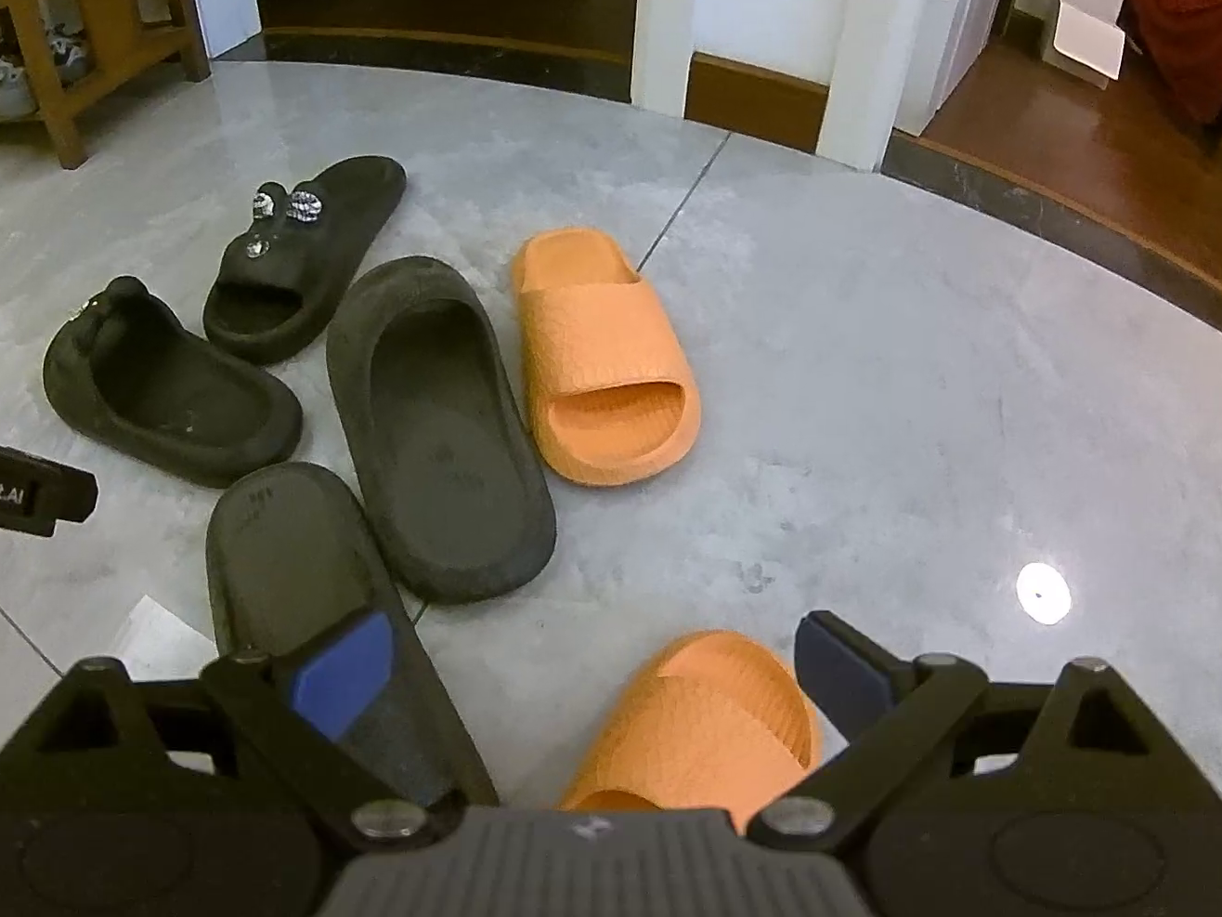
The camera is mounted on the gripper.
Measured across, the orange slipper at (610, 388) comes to 9.3 cm.
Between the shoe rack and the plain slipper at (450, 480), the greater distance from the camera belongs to the shoe rack.
